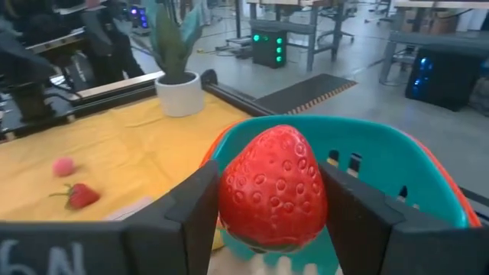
Question: What's the distance between the gripper's fingertips and the strawberry at 272,192? [centimetres]
Answer: 2.1 centimetres.

